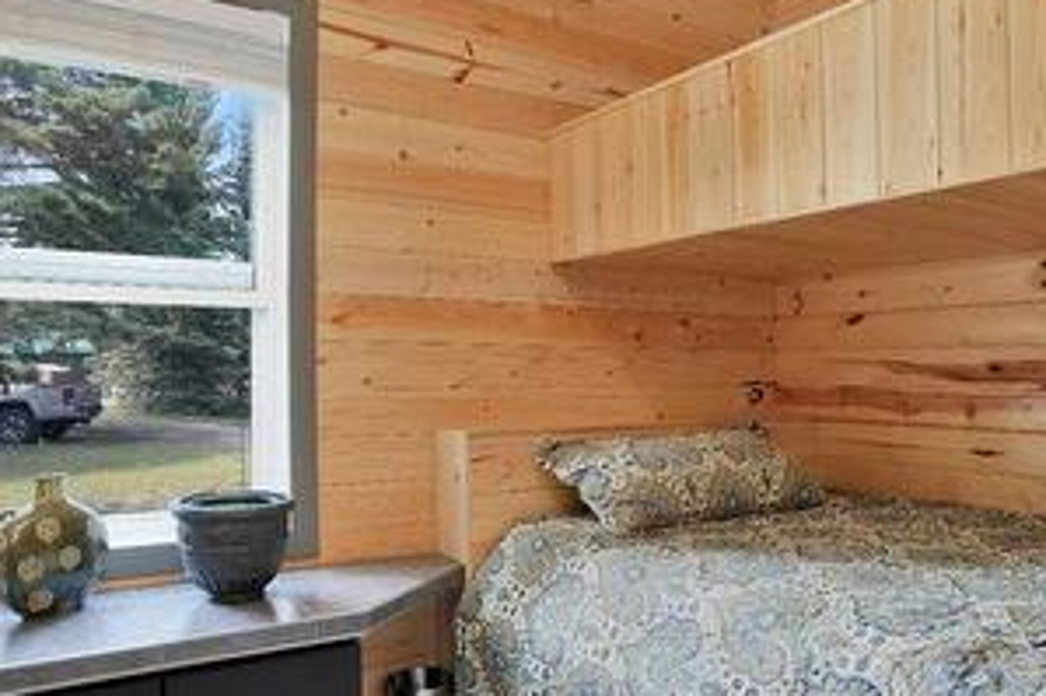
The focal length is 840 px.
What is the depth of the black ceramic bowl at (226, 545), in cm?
191.8
